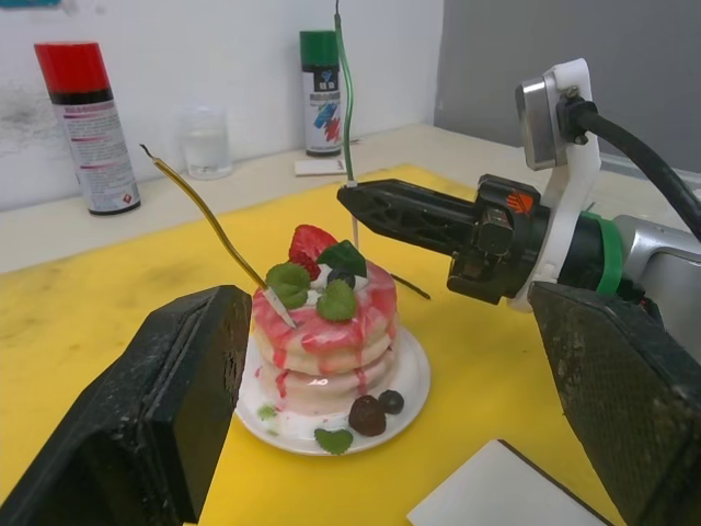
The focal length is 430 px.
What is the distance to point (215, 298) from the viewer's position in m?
0.083

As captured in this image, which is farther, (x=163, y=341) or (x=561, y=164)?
(x=561, y=164)

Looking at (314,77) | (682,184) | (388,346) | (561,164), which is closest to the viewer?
(682,184)

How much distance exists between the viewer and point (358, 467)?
22.2 centimetres

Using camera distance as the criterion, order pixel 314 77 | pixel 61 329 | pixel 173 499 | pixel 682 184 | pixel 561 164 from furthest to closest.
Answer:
pixel 314 77 > pixel 61 329 > pixel 561 164 > pixel 682 184 > pixel 173 499

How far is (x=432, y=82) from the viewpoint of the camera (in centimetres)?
90.4

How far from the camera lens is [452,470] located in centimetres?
22.1

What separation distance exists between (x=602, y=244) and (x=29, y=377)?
0.344 metres

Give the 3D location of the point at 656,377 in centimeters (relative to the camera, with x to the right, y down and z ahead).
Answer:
(4.3, 1.7, 6.2)

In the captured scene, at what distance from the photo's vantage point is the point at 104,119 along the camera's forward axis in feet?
1.586

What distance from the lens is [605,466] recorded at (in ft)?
0.245

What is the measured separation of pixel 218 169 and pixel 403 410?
504 mm

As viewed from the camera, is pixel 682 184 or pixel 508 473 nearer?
pixel 682 184

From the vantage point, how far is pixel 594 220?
209 mm

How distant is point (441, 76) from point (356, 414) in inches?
32.77

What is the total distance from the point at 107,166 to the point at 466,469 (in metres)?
0.497

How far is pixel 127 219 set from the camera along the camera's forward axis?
0.516 meters

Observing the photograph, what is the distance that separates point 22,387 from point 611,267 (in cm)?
34.1

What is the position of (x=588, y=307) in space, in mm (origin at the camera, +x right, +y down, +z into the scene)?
(42, 8, 78)

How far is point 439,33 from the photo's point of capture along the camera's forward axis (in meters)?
0.865

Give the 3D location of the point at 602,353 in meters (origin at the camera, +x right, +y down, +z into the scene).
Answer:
(0.042, 0.016, 0.074)

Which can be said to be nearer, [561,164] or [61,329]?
[561,164]

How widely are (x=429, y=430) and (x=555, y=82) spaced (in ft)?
0.608
